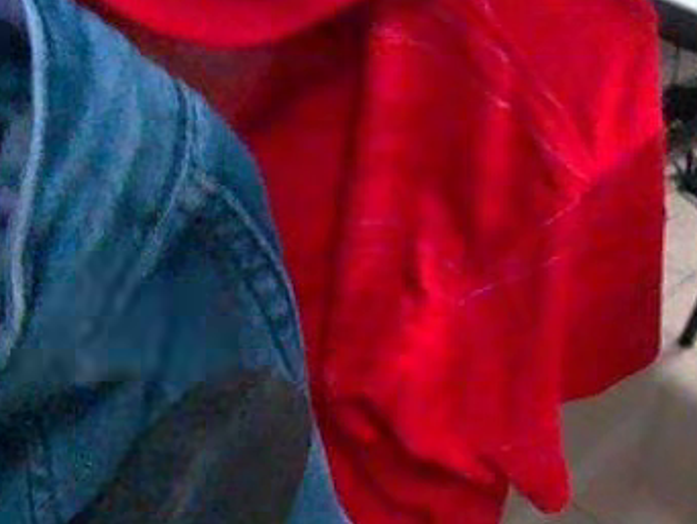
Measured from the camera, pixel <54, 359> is 182 millimeters away.
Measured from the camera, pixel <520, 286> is 345 millimeters away.
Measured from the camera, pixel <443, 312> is 359 millimeters away.
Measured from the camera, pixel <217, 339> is 217 millimeters away.
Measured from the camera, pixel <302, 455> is 101 millimeters away.
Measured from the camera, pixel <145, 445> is 80 millimeters away.
